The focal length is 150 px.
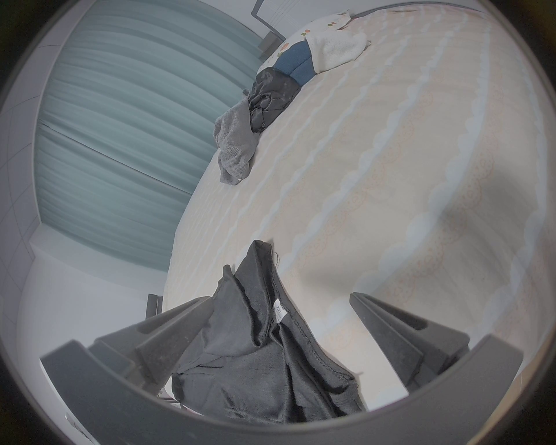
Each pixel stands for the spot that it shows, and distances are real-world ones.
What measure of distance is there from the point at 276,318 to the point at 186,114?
5.524 ft

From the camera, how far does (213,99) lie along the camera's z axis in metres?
1.084

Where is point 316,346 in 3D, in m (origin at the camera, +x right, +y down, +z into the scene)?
(0.032, 0.104, 0.102)

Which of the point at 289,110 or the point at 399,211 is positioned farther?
the point at 289,110

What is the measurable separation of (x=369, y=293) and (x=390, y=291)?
0.050ft

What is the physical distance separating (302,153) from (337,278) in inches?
6.99

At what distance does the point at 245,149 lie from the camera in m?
0.332

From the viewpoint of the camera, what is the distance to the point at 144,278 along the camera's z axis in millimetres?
1770

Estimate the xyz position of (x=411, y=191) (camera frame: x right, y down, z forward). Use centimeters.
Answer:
(10.4, -2.4, 9.2)

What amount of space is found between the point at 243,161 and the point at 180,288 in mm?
597

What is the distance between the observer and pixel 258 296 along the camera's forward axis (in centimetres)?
15.8

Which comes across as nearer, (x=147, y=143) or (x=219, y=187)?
(x=219, y=187)

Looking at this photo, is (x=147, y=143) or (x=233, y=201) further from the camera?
(x=147, y=143)

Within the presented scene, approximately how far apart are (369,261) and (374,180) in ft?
0.234

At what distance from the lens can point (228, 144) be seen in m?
0.321

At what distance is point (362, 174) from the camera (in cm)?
12.9

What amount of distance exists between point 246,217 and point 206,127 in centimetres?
145.1

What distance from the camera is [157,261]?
1.947 metres

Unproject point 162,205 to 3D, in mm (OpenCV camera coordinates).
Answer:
(-1357, -197, 1499)

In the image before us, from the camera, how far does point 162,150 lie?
1.180 meters

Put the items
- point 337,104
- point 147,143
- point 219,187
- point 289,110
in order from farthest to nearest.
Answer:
1. point 147,143
2. point 219,187
3. point 289,110
4. point 337,104

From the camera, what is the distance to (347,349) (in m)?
0.086

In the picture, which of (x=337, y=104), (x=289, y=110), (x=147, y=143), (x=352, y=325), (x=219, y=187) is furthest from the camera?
(x=147, y=143)
